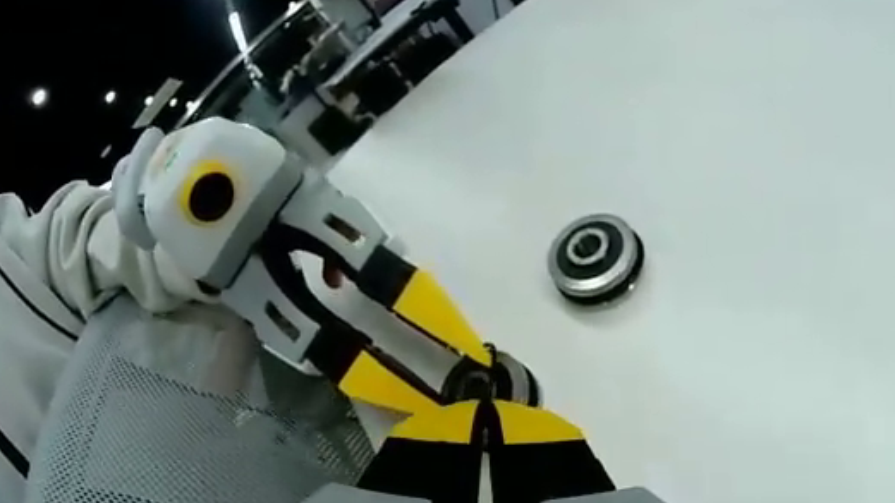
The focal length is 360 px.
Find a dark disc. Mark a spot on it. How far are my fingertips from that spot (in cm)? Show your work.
Where the fingertips would meet: at (498, 388), depth: about 12.5 cm
Dark disc: at (598, 256), depth: about 14.8 cm
Forward = object depth - fingertip depth = 14.8 - 12.5 = 2.3 cm
Right of the fingertips: about 4.3 cm
Down from the fingertips: about -4.7 cm
Distance = sqrt(forward^2 + right^2 + down^2) = sqrt(2.3^2 + 4.3^2 + (-4.7)^2) = 6.8 cm
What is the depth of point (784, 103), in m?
0.159
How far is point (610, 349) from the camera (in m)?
0.139
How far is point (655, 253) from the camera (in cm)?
15.6
